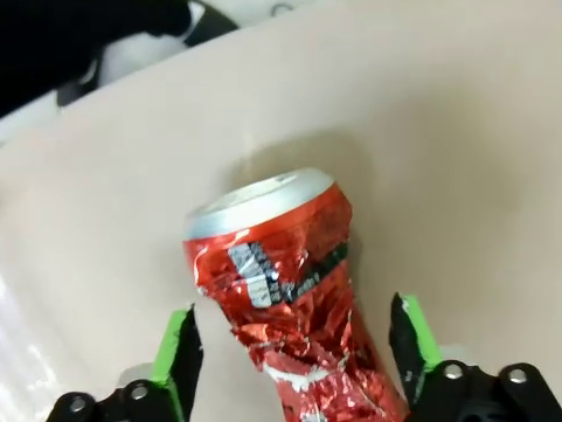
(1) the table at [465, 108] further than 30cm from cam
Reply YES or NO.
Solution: NO
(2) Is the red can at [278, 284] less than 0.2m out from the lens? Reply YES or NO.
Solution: YES
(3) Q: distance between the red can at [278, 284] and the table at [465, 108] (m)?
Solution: 0.091m
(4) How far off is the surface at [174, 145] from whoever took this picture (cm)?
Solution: 16.1cm
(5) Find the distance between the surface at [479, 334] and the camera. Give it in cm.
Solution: 17.0cm
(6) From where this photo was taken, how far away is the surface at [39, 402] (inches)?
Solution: 9.2in
